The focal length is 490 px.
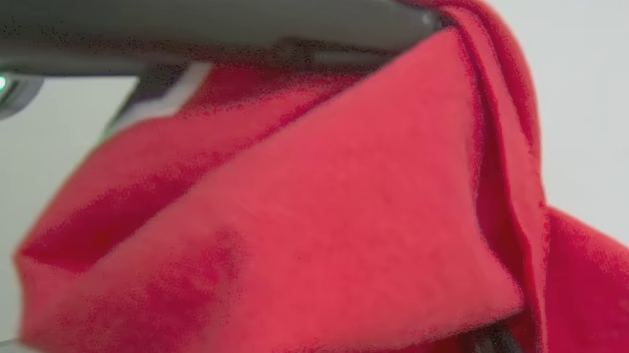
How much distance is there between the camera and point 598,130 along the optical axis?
0.574 meters

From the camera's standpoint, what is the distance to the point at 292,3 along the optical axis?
0.077m

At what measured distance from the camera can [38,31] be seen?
0.067m

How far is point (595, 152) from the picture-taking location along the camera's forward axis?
574mm
